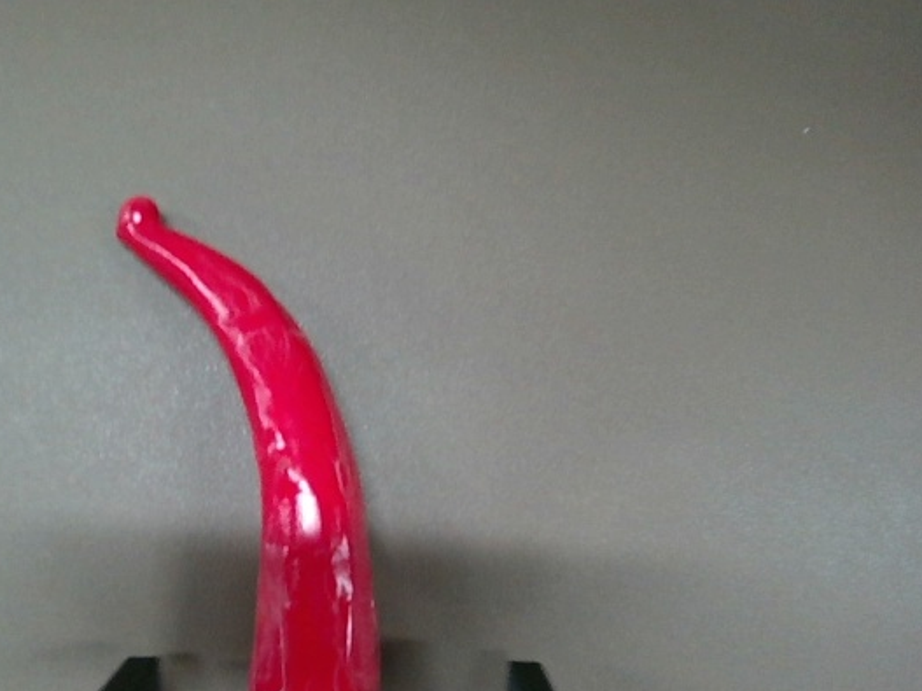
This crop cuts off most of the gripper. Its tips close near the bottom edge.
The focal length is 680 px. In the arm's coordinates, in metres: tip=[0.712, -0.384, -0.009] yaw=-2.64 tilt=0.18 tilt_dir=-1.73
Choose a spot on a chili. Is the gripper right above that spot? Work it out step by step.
Chili: at (294, 506)
Going straight down, the gripper lands at: (335, 682)
Offset right in the image ≈ -0.008 m
Offset up in the image ≈ 0.043 m
Image right, in the arm's axes = (cos(yaw), sin(yaw)) = (cos(-2.64), sin(-2.64)) = (-0.877, -0.481)
Image up, in the arm's axes = (-sin(yaw), cos(yaw)) = (0.481, -0.877)
Move = offset right × image right + offset up × image up = -0.008 × (-0.877, -0.481) + 0.043 × (0.481, -0.877) = (0.028, -0.034) m
Target = tip + move = (0.712, -0.384) + (0.028, -0.034) = (0.740, -0.418) m
Length of the move = √(0.028² + (-0.034)²) = 0.044 m
Lined up (within 0.02 m)? 0.044 ≥ 0.02, so no
